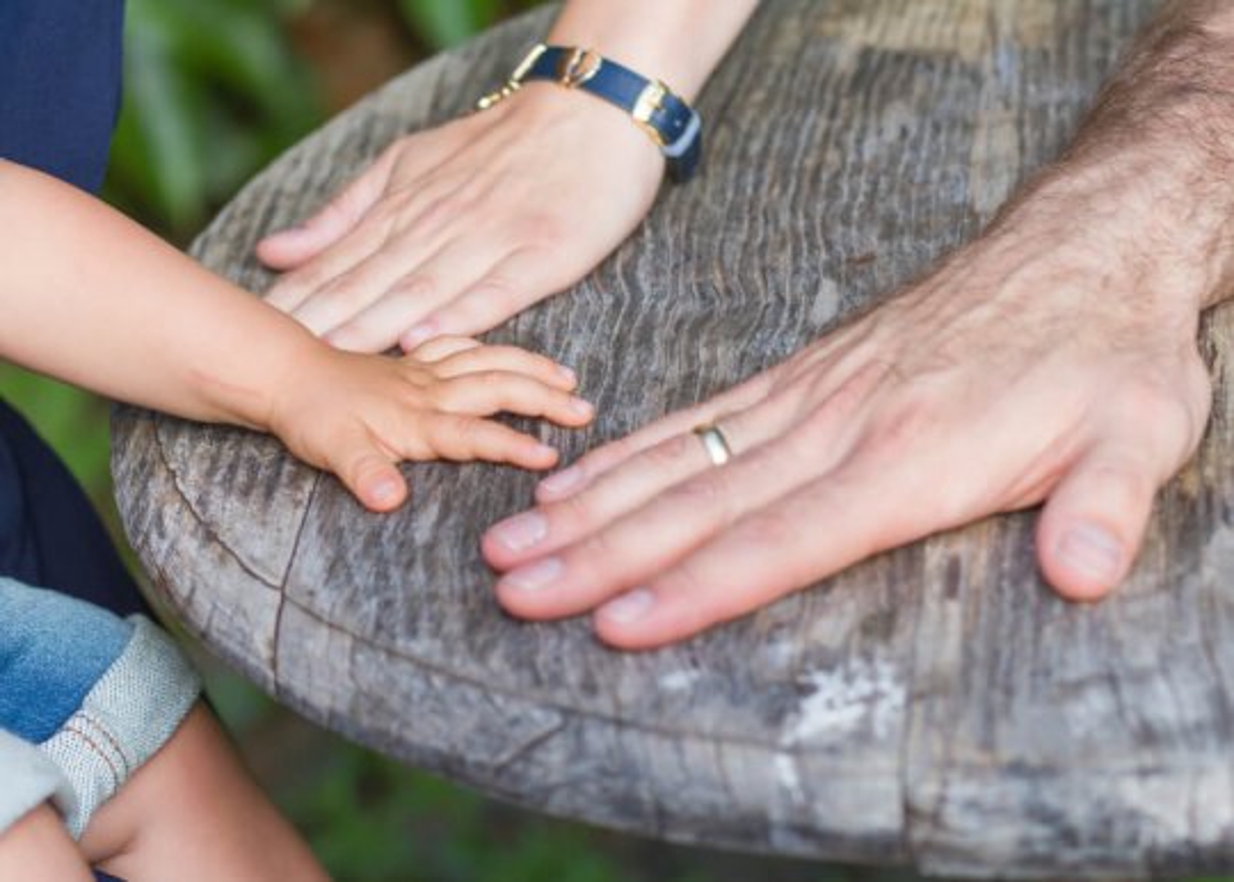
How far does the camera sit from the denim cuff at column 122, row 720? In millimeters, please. roughly 1044 millimetres
